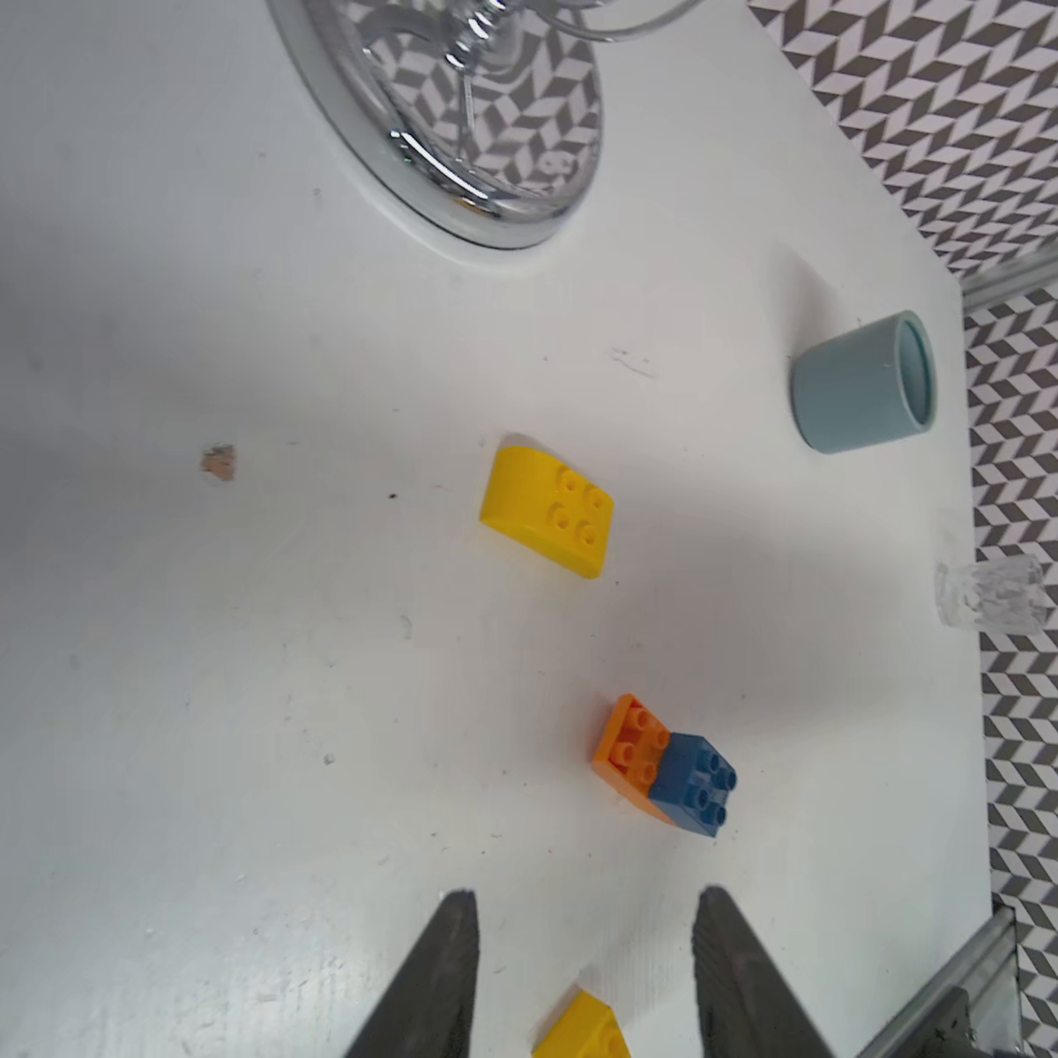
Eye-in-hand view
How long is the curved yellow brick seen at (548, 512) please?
6.2 centimetres
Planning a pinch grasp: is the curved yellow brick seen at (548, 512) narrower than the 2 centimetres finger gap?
no
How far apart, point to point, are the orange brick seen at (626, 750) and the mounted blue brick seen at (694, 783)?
3.4 centimetres
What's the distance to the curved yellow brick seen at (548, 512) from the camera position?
25.1 centimetres
